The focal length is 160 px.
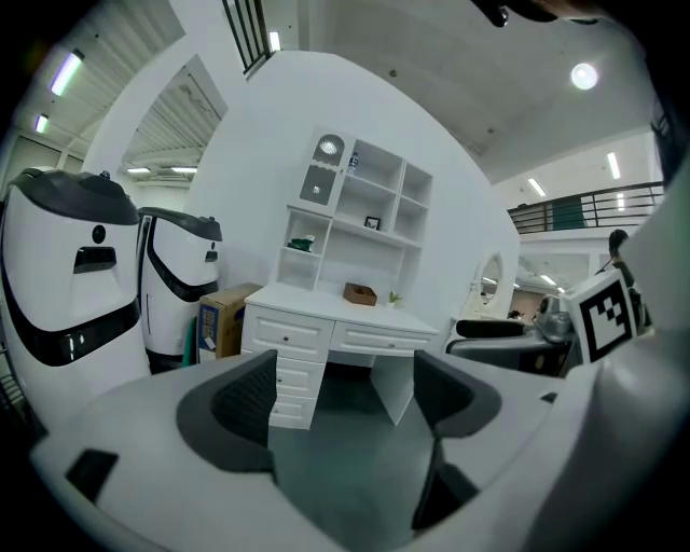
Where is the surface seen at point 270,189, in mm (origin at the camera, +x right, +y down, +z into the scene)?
(-637, -718, 1183)

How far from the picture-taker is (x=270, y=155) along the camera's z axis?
3.770ft

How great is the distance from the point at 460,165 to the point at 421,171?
2.932 feet

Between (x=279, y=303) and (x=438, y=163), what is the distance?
193.0cm

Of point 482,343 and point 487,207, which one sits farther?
point 487,207

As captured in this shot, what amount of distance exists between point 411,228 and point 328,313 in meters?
1.02

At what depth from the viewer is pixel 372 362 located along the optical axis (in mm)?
1433

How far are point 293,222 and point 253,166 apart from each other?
695 millimetres

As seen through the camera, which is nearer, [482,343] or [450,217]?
[482,343]

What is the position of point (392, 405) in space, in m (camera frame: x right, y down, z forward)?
(0.332, 0.944, 0.971)

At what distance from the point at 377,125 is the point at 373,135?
0.15m

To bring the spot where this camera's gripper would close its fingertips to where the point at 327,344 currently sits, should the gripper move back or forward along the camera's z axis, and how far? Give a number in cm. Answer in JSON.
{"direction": "forward", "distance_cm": 58.0}

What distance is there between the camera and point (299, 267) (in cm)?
127.0

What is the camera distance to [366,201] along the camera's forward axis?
126.0cm

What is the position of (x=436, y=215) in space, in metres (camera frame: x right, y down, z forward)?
(0.857, -0.585, 1.402)

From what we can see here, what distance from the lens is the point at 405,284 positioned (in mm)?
1265

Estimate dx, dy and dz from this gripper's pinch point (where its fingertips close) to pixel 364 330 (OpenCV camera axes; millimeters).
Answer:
(74, 198, 611)

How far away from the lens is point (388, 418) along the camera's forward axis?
0.94 metres

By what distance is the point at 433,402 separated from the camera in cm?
5.9

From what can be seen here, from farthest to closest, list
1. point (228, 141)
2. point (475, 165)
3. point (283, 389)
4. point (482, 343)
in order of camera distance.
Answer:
point (475, 165) > point (228, 141) > point (283, 389) > point (482, 343)

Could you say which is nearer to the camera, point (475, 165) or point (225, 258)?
point (225, 258)

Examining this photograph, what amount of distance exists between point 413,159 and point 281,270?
5.195 ft

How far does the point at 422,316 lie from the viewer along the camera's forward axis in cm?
145.5

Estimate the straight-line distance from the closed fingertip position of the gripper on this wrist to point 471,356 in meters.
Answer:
0.11

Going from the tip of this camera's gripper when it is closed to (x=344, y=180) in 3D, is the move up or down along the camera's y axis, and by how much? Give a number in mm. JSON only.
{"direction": "up", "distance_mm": 724}

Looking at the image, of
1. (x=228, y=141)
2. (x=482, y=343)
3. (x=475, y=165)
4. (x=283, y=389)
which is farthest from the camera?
(x=475, y=165)

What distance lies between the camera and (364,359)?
1.42 m
